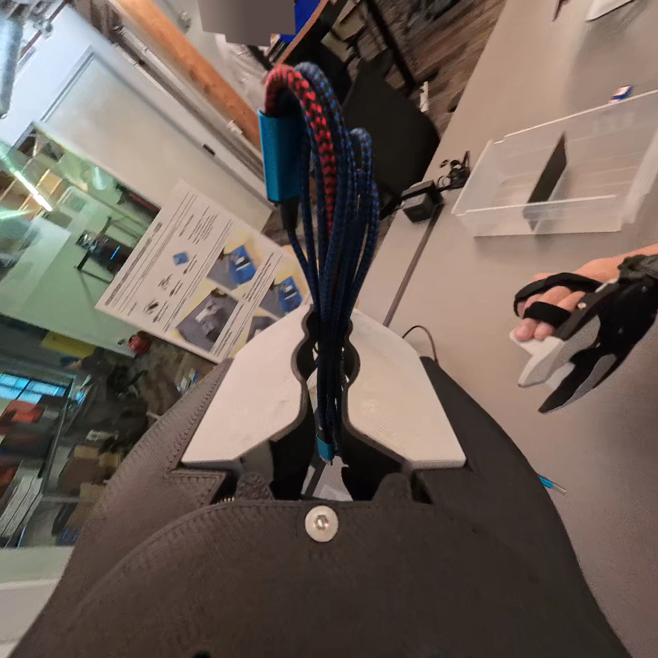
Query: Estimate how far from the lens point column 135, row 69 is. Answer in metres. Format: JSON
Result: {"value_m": 3.1}
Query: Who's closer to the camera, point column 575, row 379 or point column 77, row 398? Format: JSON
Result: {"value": "point column 575, row 379"}
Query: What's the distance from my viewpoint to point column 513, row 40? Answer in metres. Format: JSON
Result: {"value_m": 1.0}
